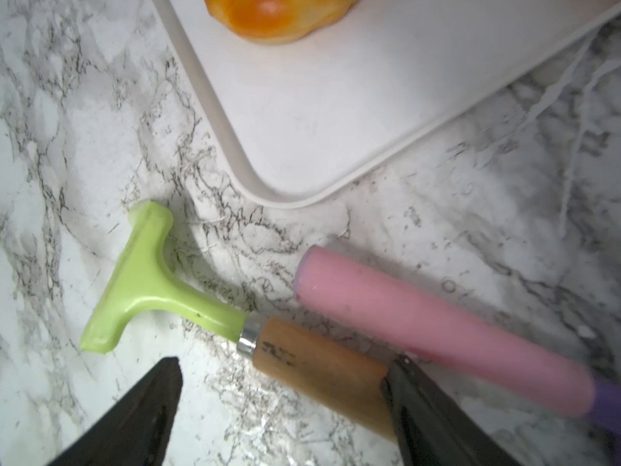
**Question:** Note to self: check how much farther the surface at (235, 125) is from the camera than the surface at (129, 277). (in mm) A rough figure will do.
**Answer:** Approx. 29 mm

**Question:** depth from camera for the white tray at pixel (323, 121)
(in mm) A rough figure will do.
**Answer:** Approx. 135 mm

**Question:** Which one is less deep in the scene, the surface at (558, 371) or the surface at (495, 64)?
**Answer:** The surface at (558, 371)

